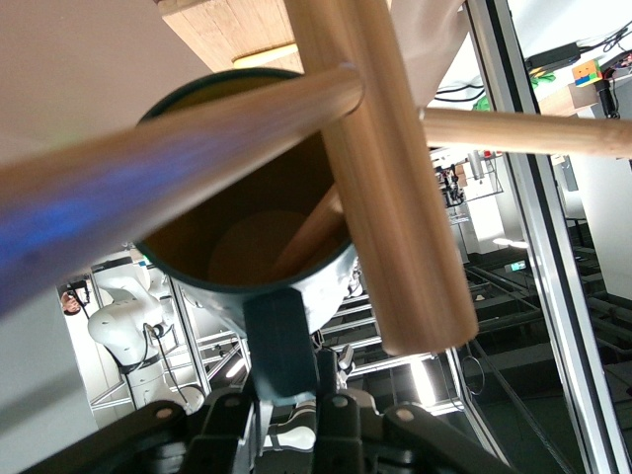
I'd like the distance from the camera to the surface at (417, 438). [cm] Leave out the unit.
Answer: 9.9
how far away is the surface at (358, 423) from the camera in this shot
[cm] Leave out the unit.
Answer: 10.8
distance from camera to the surface at (190, 185)? [cm] Leave out the unit.
Answer: 5.6
Next: the surface at (143, 441) or the surface at (454, 16), which is closer to the camera?
Answer: surface at (143, 441)
Quick one: depth of the surface at (407, 51)? [cm] Leave out the unit.
Answer: 63.9
